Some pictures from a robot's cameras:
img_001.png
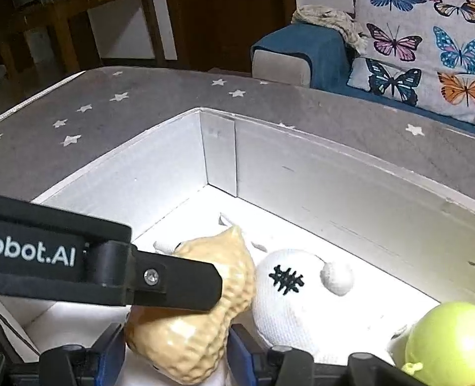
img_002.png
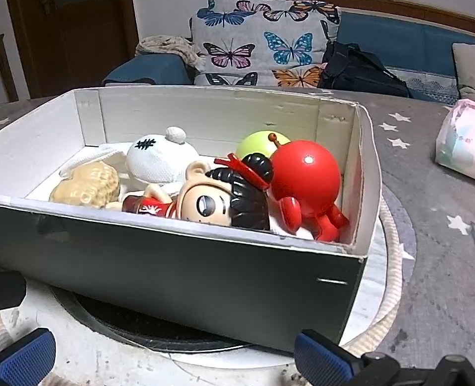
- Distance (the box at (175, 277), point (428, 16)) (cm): 234.2
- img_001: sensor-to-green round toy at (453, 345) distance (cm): 12.7
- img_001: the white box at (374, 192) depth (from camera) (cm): 19.8
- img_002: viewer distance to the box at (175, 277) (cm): 16.3
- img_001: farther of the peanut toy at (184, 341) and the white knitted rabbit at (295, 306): white knitted rabbit
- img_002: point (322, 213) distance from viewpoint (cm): 22.6
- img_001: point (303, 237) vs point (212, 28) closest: point (303, 237)
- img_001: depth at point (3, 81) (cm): 333.4
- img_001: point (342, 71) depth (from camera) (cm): 129.7
